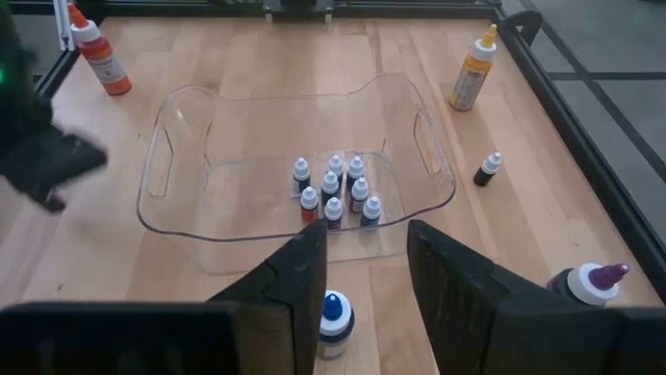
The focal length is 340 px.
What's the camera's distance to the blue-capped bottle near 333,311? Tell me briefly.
The camera is separated from the blue-capped bottle near 333,311 by 23.1 centimetres.

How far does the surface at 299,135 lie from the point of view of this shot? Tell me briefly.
The surface at 299,135 lies at roughly 45.3 centimetres from the camera.

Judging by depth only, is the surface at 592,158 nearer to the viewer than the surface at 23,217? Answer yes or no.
no

